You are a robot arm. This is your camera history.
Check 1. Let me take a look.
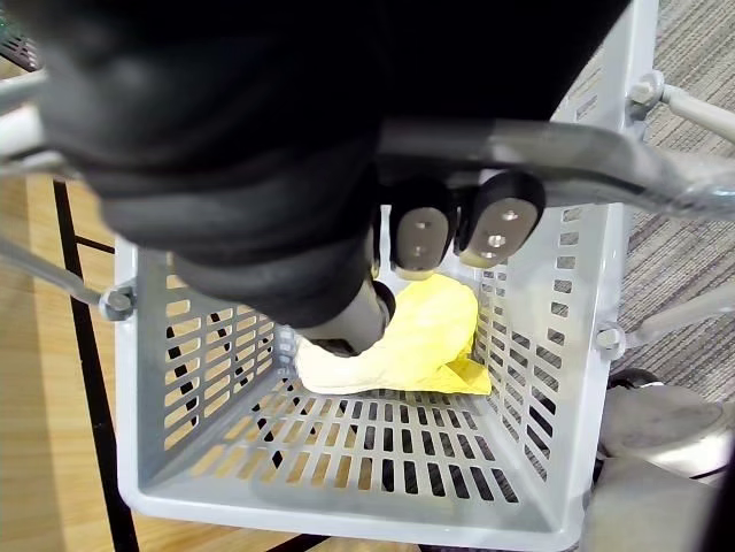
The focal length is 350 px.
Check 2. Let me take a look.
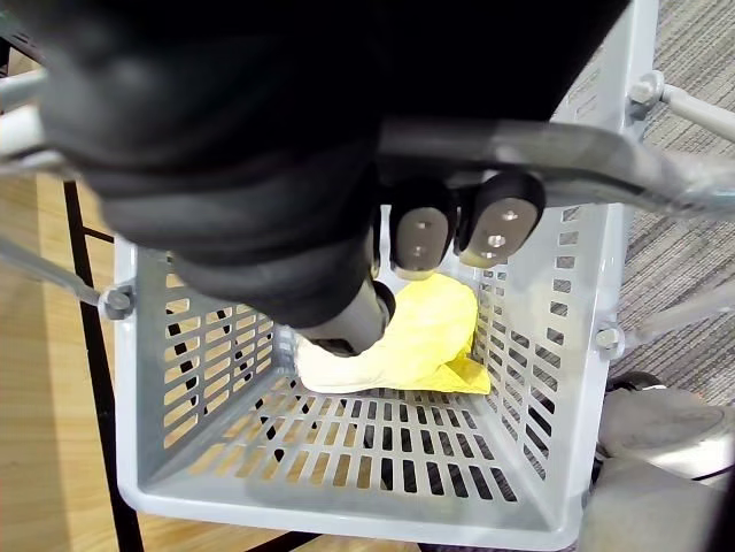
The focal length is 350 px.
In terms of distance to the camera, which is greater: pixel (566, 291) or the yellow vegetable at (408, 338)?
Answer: The yellow vegetable at (408, 338).
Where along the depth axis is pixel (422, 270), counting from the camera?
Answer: 0.105 m.
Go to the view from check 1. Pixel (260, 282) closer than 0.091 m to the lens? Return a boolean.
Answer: True
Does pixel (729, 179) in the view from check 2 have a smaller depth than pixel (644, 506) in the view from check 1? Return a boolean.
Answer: True
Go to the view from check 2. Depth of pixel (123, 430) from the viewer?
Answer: 0.230 m.
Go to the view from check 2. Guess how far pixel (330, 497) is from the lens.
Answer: 0.234 m.
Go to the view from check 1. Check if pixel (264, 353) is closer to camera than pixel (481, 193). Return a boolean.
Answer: False
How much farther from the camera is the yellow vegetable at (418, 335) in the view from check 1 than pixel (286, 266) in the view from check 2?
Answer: 0.276 m.
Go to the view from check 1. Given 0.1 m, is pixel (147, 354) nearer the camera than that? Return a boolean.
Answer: False
